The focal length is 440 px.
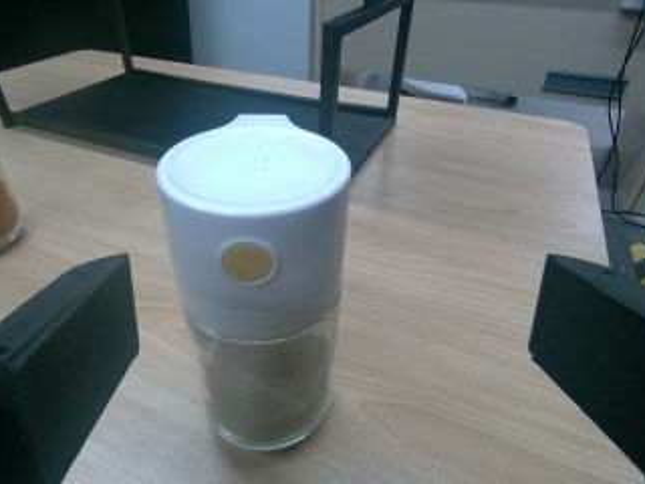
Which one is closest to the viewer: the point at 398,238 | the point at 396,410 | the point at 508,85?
the point at 396,410

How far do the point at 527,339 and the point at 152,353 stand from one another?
0.766ft

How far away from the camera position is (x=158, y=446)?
0.215 meters

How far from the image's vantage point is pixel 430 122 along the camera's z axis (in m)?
0.581

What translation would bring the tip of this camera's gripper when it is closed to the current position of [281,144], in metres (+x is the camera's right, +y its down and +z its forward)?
(-0.015, -0.039, 0.034)

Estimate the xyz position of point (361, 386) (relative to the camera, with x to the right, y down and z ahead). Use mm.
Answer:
(22, 82, 250)

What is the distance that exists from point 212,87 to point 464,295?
0.490 m

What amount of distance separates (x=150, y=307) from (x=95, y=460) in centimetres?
11.0

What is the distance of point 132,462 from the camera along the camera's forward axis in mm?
207

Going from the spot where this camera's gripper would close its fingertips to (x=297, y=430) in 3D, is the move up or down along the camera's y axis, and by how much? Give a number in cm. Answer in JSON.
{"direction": "down", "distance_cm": 8.1}

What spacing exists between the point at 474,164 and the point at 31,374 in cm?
48.4

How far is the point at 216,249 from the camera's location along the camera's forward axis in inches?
4.78

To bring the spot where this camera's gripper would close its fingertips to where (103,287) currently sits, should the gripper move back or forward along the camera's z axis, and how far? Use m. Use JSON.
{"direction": "back", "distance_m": 0.036}

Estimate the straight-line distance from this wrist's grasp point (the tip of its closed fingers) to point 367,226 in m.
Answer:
0.275

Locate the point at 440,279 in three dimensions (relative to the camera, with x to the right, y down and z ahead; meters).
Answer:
(0.086, 0.027, 0.329)

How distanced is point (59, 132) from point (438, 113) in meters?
0.487

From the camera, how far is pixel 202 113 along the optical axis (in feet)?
1.820

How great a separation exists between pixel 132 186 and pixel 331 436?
328 millimetres

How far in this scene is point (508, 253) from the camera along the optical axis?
1.168 feet

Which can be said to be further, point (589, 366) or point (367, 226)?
point (367, 226)

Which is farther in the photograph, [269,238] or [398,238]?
[398,238]

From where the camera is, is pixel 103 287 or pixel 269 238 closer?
pixel 103 287

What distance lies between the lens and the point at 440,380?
0.255 metres

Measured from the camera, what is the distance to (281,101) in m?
0.602

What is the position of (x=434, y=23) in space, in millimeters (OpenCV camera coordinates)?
(384, -757, 1540)

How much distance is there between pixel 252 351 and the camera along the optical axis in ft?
0.505

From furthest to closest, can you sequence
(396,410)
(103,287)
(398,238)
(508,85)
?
(508,85)
(398,238)
(396,410)
(103,287)
